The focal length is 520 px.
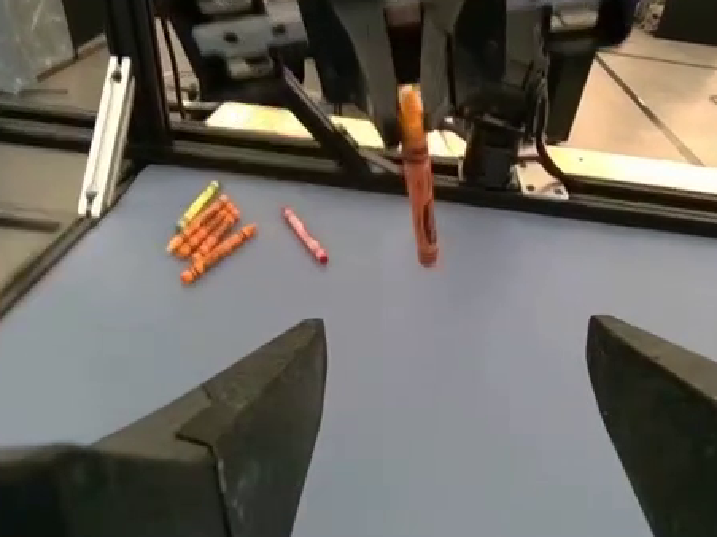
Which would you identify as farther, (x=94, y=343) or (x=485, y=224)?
(x=485, y=224)

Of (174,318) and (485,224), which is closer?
(174,318)

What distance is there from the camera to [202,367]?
1.149 feet

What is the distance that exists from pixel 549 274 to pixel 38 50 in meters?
3.01

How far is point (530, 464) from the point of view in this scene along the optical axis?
0.30m

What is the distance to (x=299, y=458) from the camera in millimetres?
91

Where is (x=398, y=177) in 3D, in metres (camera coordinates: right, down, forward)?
(0.043, -0.096, 0.538)

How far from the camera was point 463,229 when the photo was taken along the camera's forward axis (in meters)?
0.50

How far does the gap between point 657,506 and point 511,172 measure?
0.49 metres

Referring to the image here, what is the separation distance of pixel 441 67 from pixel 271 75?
0.09m

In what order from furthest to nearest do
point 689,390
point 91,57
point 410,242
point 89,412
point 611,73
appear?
point 611,73, point 91,57, point 410,242, point 89,412, point 689,390

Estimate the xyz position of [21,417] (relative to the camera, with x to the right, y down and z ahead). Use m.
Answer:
(-0.193, 0.086, 0.316)

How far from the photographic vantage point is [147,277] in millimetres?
418

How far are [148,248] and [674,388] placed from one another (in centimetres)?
43.4

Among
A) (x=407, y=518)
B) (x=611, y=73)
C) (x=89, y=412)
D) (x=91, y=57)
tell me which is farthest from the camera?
(x=611, y=73)

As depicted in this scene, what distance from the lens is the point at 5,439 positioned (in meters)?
0.30

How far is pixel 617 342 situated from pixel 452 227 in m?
0.42

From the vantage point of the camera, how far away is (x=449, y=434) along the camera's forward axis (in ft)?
1.04

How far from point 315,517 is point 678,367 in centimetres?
24.2

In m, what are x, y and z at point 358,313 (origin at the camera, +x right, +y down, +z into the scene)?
(0.001, 0.035, 0.399)

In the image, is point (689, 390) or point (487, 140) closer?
point (689, 390)

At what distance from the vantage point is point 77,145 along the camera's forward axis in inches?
21.92

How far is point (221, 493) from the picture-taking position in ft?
0.21
